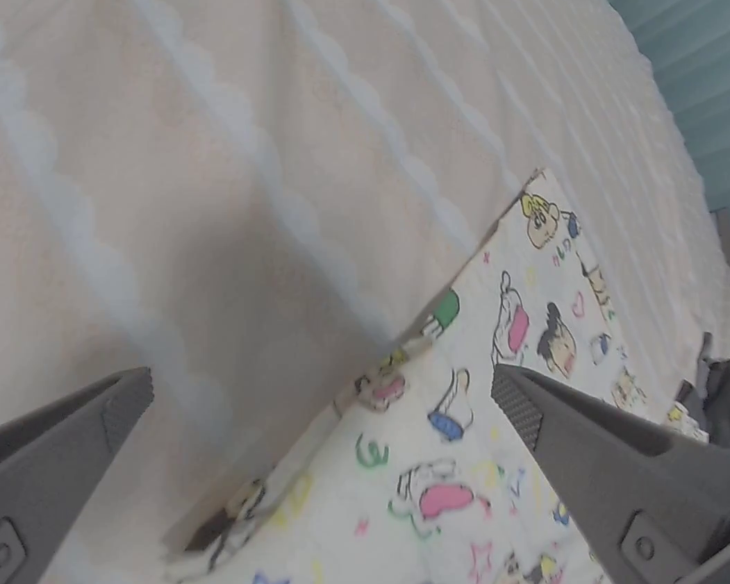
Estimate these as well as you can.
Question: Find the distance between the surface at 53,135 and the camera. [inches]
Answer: 3.7 in

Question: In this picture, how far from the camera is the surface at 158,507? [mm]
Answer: 113 mm

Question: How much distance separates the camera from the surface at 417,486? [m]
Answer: 0.167 m

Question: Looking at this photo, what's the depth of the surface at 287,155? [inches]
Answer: 5.8 in

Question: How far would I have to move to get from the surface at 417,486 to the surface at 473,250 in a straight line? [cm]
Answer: 12.7 cm

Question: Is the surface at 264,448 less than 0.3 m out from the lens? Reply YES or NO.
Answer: YES

